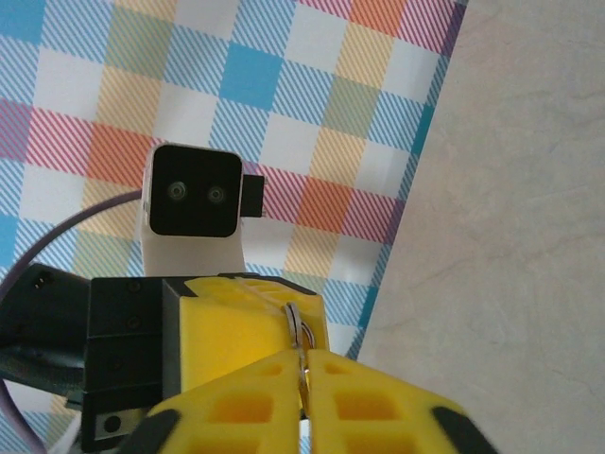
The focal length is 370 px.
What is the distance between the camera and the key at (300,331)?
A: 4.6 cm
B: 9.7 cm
B
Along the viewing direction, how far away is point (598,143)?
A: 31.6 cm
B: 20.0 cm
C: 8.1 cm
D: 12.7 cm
A
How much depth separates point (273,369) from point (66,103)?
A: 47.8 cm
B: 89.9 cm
A
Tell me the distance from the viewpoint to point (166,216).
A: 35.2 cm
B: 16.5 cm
B
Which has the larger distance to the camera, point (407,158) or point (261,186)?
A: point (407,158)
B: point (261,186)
A
